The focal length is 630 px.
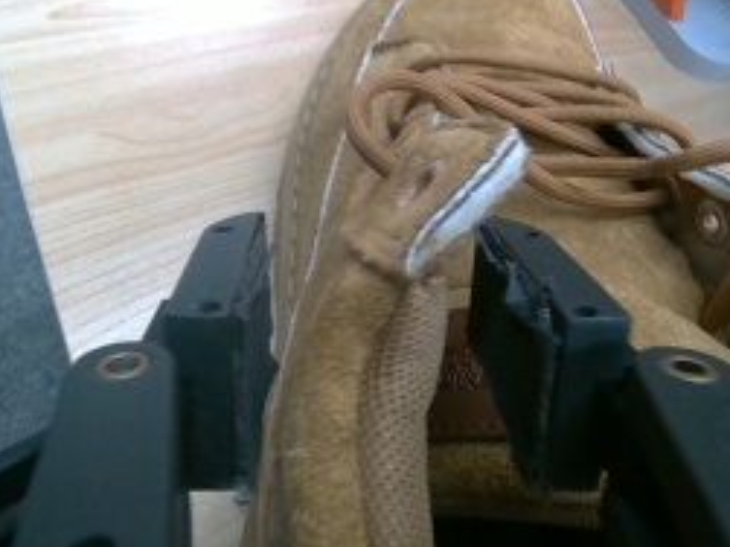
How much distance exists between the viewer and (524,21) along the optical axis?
0.196 meters

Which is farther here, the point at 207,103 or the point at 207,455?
the point at 207,103

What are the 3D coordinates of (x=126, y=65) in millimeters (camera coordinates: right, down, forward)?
(-95, -83, 246)

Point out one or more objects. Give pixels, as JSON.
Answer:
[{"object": "laces", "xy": [527, 114]}]

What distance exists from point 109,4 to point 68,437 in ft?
0.799

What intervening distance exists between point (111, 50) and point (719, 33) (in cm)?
27.3

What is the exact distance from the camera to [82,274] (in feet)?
0.694

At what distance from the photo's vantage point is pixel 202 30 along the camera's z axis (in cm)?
25.9

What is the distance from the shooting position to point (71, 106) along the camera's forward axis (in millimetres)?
235

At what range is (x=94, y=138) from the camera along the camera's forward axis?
231mm

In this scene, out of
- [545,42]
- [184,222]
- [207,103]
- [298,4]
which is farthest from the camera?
[298,4]

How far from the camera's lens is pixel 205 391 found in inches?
3.29

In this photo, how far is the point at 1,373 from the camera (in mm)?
767

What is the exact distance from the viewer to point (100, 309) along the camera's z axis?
0.683ft

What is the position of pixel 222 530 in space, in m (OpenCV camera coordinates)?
(-0.044, 0.079, 0.190)

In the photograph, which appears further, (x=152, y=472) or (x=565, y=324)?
(x=565, y=324)

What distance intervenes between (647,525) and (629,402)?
0.044ft

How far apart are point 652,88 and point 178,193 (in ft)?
0.714
